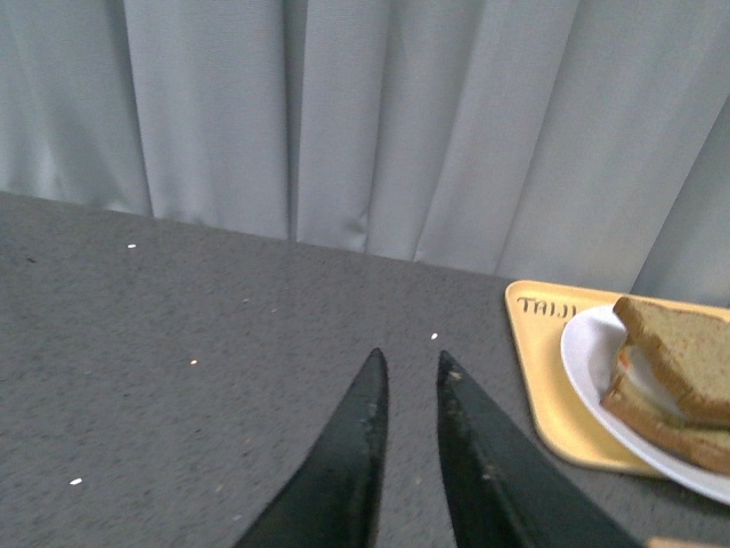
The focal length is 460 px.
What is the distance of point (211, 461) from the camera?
30.7cm

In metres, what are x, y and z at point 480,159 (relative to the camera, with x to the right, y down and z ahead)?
(0.116, -0.121, 0.453)

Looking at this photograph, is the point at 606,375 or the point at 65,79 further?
the point at 65,79

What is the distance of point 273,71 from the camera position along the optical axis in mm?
445

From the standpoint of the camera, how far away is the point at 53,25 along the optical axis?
447mm

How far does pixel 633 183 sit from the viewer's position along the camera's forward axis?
0.449m

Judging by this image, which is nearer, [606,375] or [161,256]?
[606,375]

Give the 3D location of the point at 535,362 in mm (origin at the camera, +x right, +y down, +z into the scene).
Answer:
(157, 75, 416)

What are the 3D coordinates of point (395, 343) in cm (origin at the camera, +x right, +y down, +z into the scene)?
(2.9, 5.8, 42.8)

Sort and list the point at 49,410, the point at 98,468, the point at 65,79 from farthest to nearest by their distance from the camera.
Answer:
the point at 65,79 > the point at 49,410 > the point at 98,468

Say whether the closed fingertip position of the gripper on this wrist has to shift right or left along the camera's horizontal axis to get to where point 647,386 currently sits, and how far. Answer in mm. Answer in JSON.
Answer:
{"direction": "right", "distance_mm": 205}

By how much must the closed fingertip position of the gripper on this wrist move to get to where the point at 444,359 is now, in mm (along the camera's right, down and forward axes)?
(7, -2, -6)

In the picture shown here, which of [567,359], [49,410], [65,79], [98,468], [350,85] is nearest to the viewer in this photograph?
[98,468]

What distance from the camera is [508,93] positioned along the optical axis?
0.413m

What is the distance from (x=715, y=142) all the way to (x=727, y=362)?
230 millimetres

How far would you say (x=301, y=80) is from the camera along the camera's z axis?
1.506ft

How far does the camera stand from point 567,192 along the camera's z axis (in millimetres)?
466

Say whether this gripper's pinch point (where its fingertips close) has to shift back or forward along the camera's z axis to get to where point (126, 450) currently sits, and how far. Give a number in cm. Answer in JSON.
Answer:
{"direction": "forward", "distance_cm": 20.6}

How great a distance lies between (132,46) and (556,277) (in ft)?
1.689

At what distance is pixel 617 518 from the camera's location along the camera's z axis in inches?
11.99

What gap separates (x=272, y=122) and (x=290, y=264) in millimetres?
154

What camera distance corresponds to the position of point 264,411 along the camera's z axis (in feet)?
1.138

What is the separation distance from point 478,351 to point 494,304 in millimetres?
84

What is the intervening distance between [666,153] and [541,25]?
17.3cm

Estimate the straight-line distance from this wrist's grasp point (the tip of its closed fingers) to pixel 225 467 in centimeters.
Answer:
25.2

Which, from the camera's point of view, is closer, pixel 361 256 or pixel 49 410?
pixel 49 410

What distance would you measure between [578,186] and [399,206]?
0.609ft
